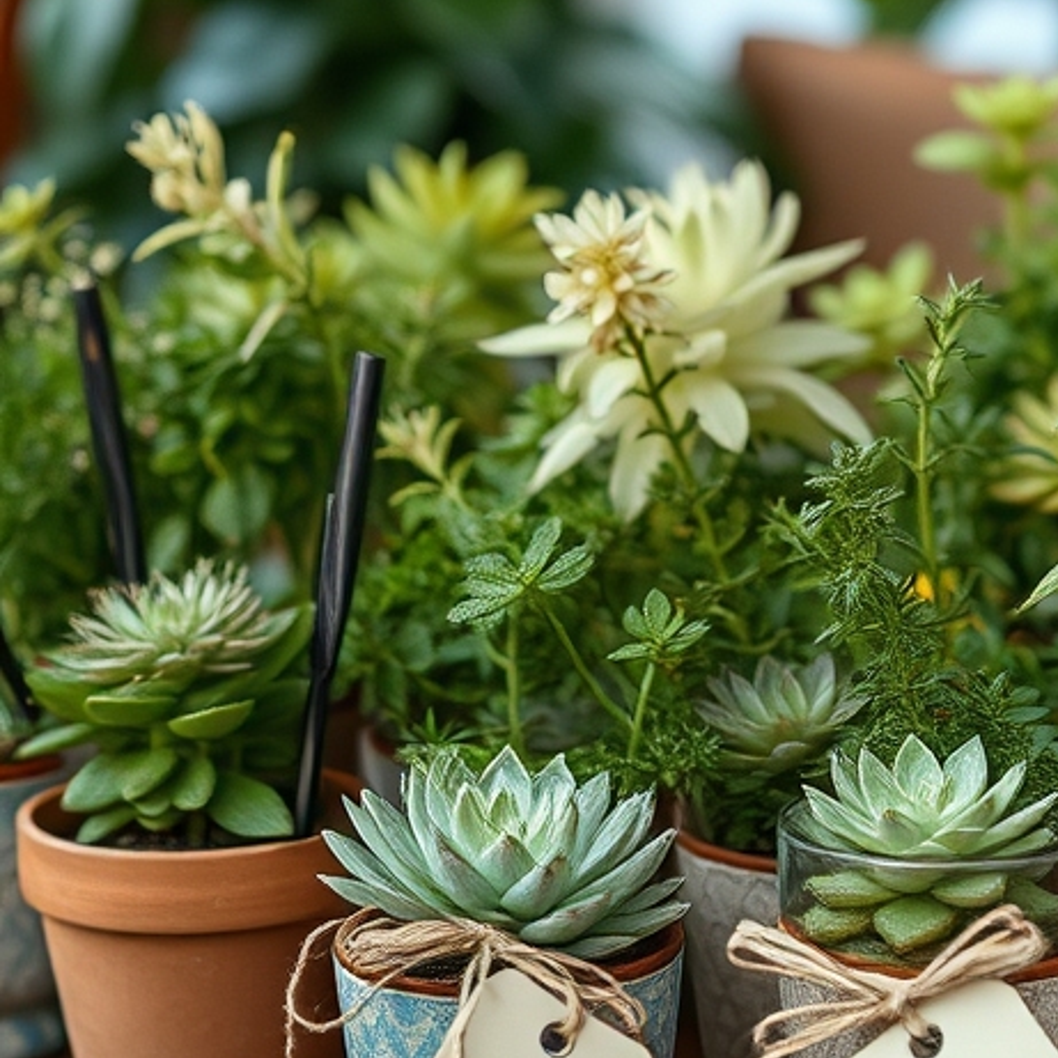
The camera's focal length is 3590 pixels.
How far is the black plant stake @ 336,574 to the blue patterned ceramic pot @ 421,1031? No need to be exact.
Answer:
The distance is about 0.12 meters.
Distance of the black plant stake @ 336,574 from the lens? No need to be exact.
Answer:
Close to 0.85 meters.
